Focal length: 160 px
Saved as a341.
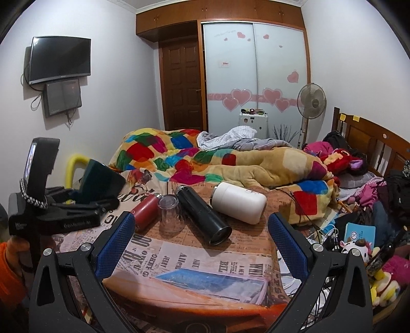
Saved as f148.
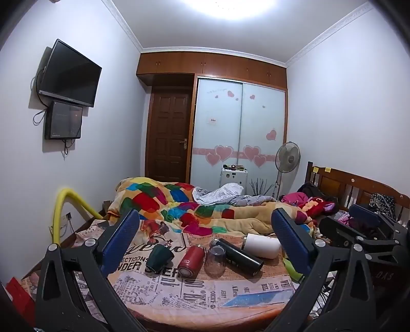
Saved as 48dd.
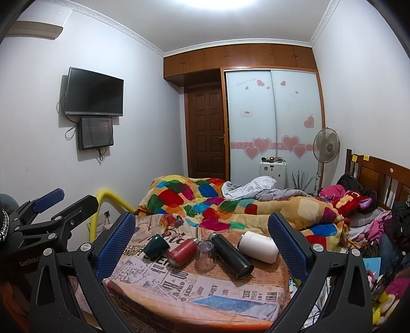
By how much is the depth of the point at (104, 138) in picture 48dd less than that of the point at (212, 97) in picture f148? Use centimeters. 102 centimeters
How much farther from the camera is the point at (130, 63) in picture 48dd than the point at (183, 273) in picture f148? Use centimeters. 124 centimeters
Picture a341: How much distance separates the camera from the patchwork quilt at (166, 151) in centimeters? 110 centimeters
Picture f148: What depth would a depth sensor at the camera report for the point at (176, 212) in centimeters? 105 centimeters
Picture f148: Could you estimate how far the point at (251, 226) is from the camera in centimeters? 87 centimeters
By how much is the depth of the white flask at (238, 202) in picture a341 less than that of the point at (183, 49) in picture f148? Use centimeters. 177 centimeters
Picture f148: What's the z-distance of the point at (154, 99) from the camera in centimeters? 297 centimeters
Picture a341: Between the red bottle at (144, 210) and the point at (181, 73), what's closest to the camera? The red bottle at (144, 210)
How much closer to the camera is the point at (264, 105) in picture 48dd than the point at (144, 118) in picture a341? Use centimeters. 44 centimeters
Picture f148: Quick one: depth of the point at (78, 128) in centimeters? 107 centimeters
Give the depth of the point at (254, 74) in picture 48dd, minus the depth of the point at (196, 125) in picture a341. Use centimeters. -97 centimeters
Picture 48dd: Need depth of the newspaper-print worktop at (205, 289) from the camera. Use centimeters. 38 centimeters
